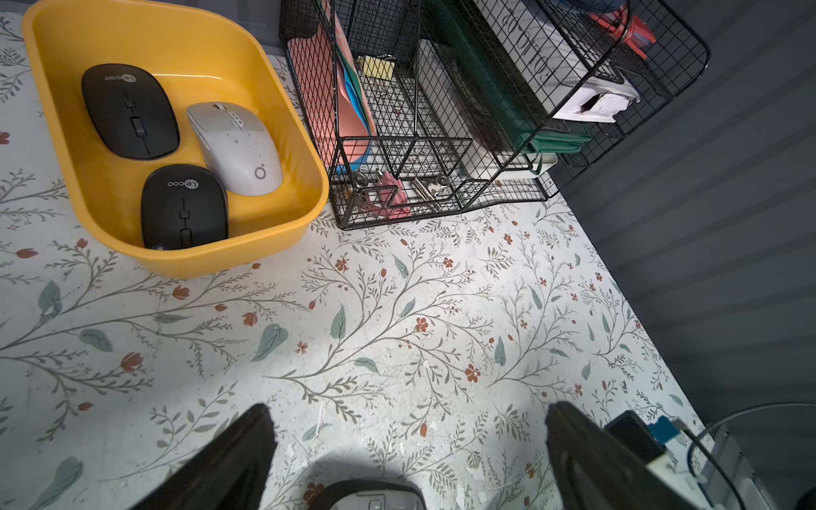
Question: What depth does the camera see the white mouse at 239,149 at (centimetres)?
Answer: The depth is 26.4 centimetres.

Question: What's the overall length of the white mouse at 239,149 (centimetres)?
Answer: It comes to about 9.2 centimetres.

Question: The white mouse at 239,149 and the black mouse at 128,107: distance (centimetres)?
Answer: approx 9.1 centimetres

